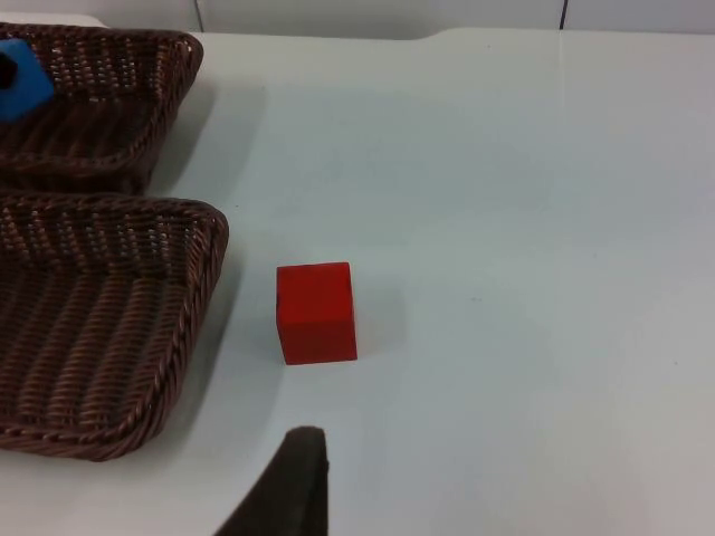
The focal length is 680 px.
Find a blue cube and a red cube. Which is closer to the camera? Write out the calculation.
Blue cube: pixel (30, 88), depth ≈ 57.6 cm
Red cube: pixel (314, 306), depth ≈ 43.6 cm
Depths: 43.6 < 57.6
Answer: red cube
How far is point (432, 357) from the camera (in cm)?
46.4
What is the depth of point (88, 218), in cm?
49.1
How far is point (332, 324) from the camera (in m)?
0.43
